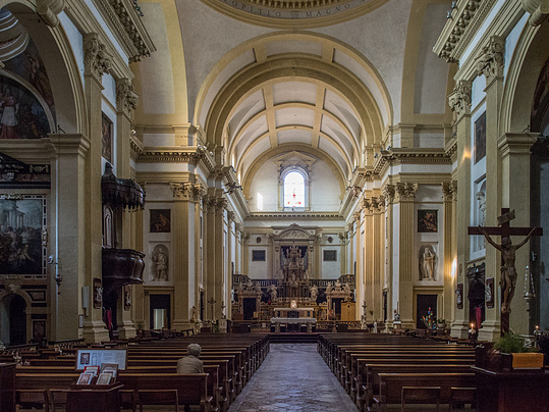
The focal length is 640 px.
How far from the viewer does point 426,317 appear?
26.8 meters

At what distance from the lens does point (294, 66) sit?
32.6 meters

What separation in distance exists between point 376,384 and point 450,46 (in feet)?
38.9

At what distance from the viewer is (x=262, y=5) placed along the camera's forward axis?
28369mm

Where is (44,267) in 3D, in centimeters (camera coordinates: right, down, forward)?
(-509, 136, 1426)

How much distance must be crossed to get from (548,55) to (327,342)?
33.2ft

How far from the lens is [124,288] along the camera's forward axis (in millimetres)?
16806

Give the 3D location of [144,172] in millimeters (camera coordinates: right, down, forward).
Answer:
(-5550, -1407, 27460)

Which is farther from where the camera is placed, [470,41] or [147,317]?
[147,317]

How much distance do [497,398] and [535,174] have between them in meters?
10.1

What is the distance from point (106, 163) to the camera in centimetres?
1576

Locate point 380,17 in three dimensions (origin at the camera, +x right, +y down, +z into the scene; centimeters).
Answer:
(445, -789, 2707)

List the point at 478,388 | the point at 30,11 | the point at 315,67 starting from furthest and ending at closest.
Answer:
the point at 315,67 → the point at 30,11 → the point at 478,388

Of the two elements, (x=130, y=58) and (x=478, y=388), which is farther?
(x=130, y=58)

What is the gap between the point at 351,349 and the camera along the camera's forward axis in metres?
13.5

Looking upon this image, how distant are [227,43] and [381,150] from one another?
8587 mm

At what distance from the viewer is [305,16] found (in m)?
28.8

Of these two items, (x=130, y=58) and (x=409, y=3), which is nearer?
(x=130, y=58)

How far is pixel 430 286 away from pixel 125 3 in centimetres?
1736

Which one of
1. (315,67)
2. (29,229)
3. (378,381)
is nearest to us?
(378,381)

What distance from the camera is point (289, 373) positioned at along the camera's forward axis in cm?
1649

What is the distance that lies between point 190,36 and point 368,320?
16.4 meters

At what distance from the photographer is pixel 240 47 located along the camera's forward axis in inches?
1126
